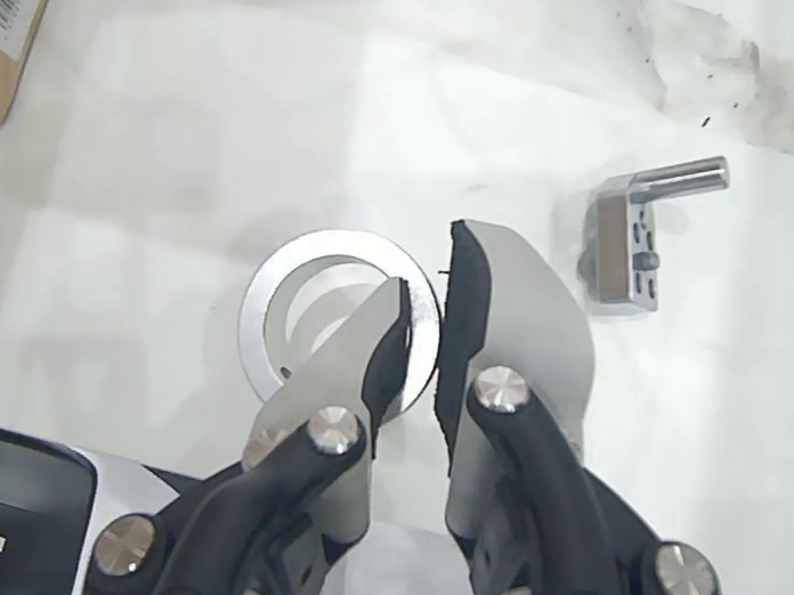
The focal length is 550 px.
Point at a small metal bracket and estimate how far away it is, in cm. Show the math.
Position in the image: (637, 235)
Edges: (594, 302), (674, 165)
Size in the image = √((674 - 594)² + (302 - 165)²) = 159 px
True size ≈ 4.6 cm
Depth = focal length · true size / size in the image = 550 · 4.6 / 159 = 15.9 cm
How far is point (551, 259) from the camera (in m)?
0.179
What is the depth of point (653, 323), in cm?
17.5
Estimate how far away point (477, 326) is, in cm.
10.3
